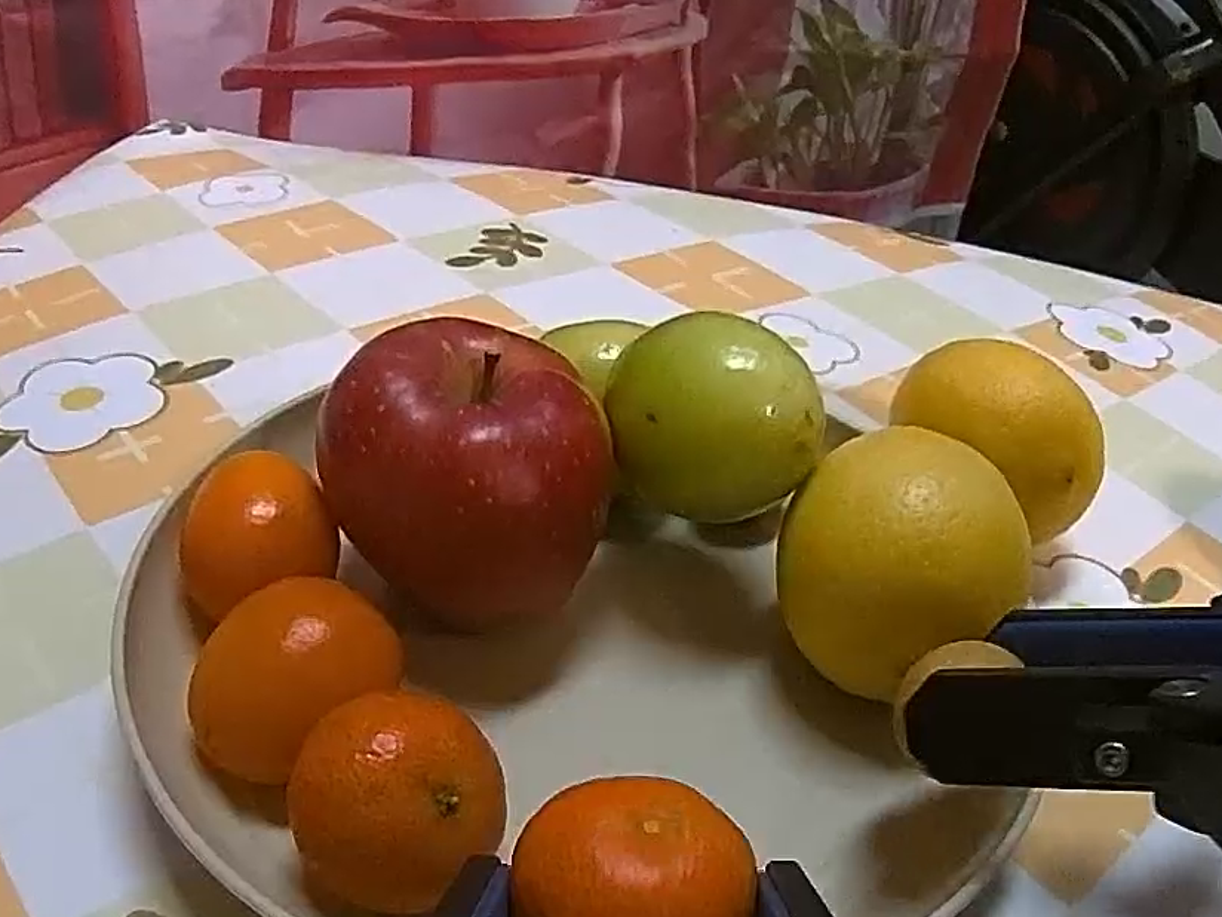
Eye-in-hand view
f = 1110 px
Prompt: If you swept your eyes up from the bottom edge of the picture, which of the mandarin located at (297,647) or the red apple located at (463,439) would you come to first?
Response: the mandarin

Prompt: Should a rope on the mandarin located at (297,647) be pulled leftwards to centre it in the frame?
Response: no

